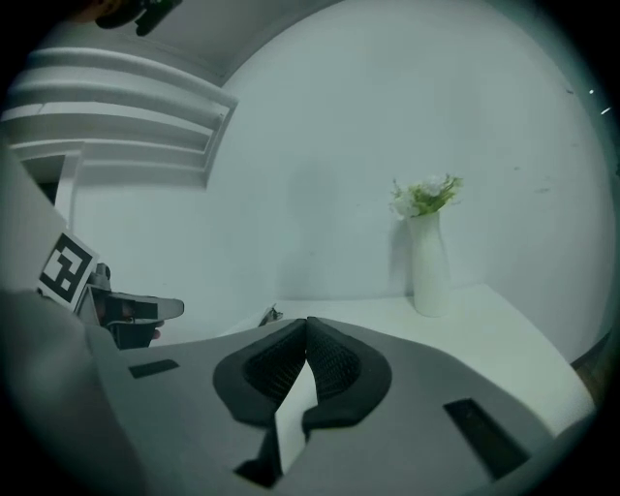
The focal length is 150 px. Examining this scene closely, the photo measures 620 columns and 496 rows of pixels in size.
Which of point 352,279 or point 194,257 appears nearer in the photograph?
point 352,279

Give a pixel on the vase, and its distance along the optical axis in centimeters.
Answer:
(426, 262), 26.9 centimeters

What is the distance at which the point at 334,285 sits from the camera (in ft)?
1.711

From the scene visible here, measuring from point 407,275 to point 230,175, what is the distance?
990 mm

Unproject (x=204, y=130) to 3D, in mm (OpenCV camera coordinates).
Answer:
(-820, -895, 819)

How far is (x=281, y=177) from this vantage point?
57.3 centimetres

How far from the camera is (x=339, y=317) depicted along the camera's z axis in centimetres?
41.4

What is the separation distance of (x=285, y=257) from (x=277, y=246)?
0.198 feet

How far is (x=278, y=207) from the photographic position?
602 millimetres

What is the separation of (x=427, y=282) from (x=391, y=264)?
5.72 inches

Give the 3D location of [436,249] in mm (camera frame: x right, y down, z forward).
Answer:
(266, 10, 253)

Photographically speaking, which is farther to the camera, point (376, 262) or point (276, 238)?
point (276, 238)

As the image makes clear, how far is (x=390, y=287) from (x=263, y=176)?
26.73 inches

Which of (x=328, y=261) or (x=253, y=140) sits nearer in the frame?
(x=328, y=261)

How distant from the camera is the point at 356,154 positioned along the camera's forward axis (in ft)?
1.361

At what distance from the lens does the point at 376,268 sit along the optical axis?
1.445ft

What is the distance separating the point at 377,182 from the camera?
15.82 inches

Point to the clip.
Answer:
[270, 316]

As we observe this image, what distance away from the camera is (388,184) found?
1.264 feet
